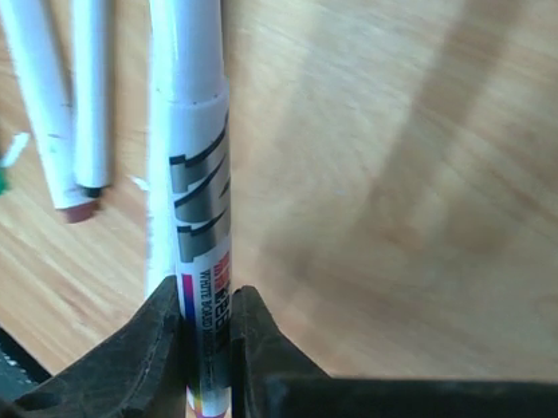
The depth of the spot at pixel (219,324) is 11.4cm.
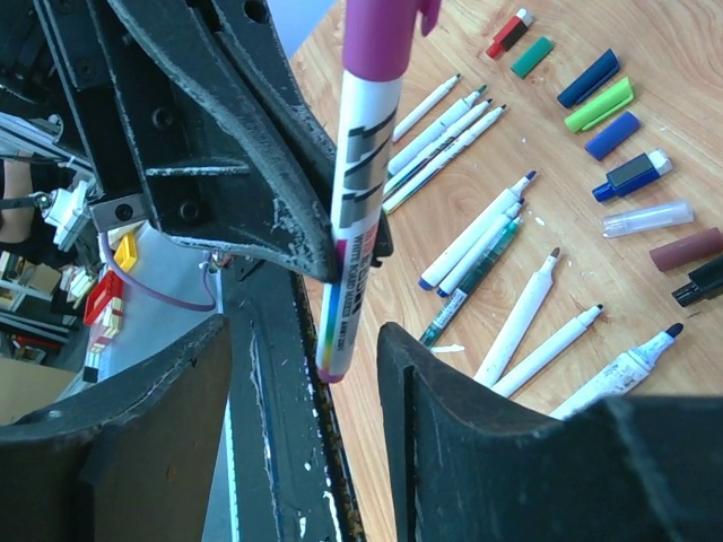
The depth of the spot at pixel (314,183) is 11.7cm.
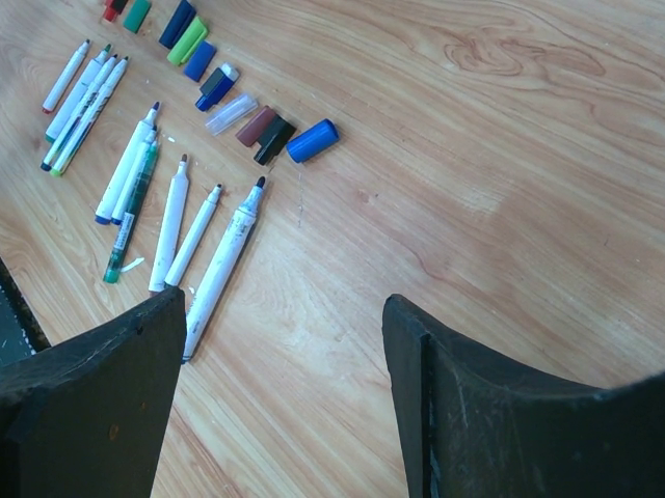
The depth of the spot at pixel (30,167) is 43.4cm.
